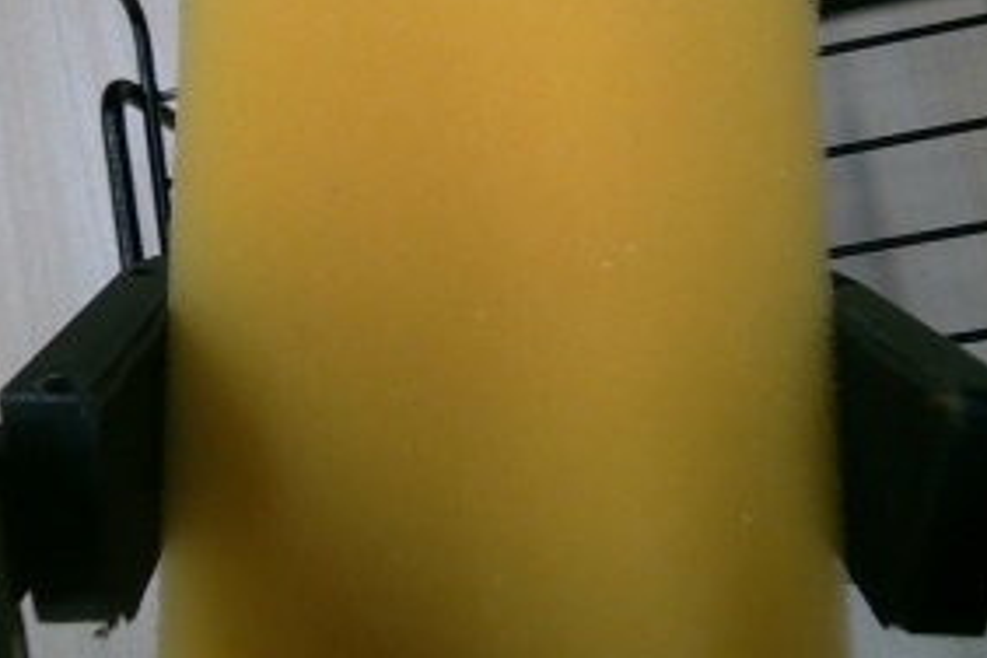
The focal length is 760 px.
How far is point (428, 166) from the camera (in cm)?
7.3
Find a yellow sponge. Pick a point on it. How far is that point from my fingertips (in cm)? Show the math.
Where the fingertips would meet: at (461, 281), depth ~ 11.2 cm
Yellow sponge: at (502, 460), depth ~ 7.2 cm
Ahead = object depth - fingertip depth = 7.2 - 11.2 = -4.0 cm
Right of the fingertips ~ 0.1 cm
Down from the fingertips ~ 1.5 cm
Straight-line distance = sqrt(ahead**2 + right**2 + down**2) = sqrt((-4.0)**2 + 0.1**2 + 1.5**2) = 4.3 cm
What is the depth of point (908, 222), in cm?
16.1
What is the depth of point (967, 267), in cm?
15.9
